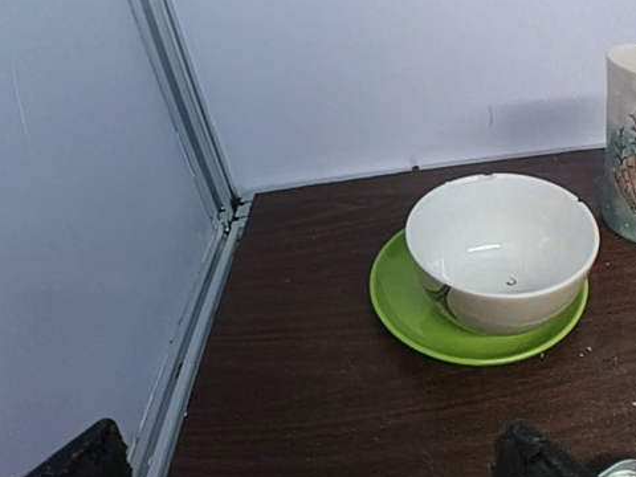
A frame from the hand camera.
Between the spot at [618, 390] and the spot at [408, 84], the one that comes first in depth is the spot at [618, 390].
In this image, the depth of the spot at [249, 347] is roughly 30.8 cm.
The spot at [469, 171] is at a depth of 45.1 cm.
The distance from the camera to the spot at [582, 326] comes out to 25.3 cm.
